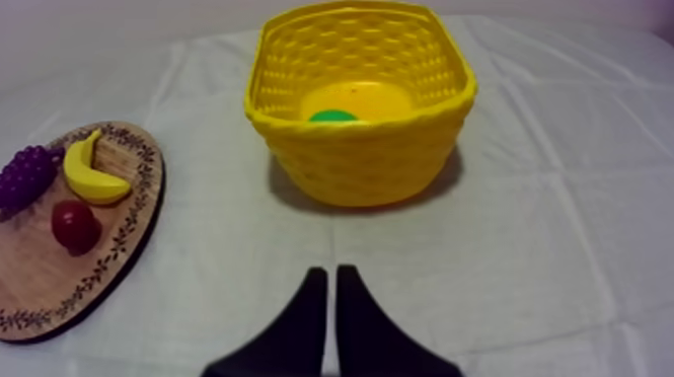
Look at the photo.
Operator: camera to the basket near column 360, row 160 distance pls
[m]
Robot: Looks like 0.276 m.
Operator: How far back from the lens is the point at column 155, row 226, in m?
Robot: 0.340 m.
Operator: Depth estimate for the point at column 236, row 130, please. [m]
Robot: 0.424 m.
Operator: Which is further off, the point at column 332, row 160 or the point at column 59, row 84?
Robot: It's the point at column 59, row 84.
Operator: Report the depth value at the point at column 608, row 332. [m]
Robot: It's 0.233 m away.
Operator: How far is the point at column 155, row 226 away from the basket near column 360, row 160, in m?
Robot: Approximately 0.204 m.
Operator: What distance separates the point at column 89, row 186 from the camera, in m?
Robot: Its depth is about 0.343 m.
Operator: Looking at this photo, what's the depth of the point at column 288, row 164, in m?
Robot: Estimated at 0.304 m.
